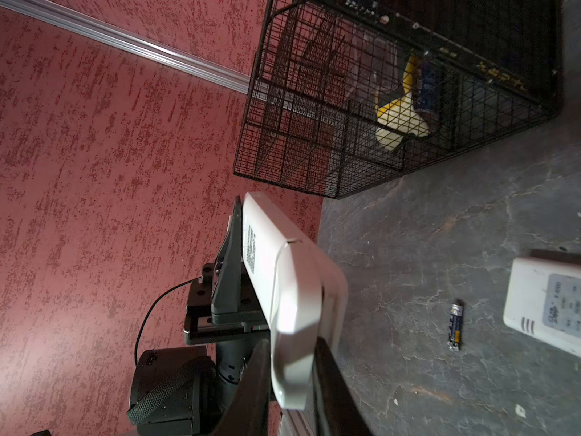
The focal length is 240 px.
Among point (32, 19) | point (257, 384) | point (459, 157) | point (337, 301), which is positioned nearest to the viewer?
point (257, 384)

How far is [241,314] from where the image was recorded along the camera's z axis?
0.190 meters

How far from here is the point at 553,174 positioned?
0.203 metres

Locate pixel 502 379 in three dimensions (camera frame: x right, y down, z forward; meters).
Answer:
(0.178, 0.127, 0.210)

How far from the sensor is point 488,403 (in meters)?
0.217

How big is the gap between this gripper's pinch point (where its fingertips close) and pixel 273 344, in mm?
7

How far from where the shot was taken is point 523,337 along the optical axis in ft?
0.663

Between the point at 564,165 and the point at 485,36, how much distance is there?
0.115m

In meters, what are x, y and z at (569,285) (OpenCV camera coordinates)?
(0.189, 0.043, 0.169)

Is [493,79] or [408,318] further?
[408,318]

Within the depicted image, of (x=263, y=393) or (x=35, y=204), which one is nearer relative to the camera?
(x=263, y=393)

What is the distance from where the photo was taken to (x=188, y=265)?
0.620 metres

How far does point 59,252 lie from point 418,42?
29.29 inches

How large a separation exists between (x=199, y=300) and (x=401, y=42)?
23.9 centimetres

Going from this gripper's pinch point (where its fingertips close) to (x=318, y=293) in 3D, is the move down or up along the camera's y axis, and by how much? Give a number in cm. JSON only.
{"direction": "up", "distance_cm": 2.3}

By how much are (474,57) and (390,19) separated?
0.243 feet

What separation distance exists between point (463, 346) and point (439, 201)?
0.151 meters

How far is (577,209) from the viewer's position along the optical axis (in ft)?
0.608

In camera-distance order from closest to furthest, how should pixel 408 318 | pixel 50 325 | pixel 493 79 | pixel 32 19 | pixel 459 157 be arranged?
pixel 493 79 < pixel 459 157 < pixel 408 318 < pixel 50 325 < pixel 32 19

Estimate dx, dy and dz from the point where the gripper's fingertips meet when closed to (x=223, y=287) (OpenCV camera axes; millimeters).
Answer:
(-48, 1, 89)

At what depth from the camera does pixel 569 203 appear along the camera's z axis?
19.0cm

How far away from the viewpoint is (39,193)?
548 millimetres

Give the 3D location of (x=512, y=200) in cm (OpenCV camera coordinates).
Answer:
(20.4, -1.5, 22.7)

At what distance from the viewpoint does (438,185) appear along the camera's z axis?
0.312m

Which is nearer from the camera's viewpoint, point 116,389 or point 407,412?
point 407,412

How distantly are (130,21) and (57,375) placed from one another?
0.774 m

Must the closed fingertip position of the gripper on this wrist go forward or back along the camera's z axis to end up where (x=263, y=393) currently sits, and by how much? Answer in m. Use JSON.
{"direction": "back", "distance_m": 0.019}
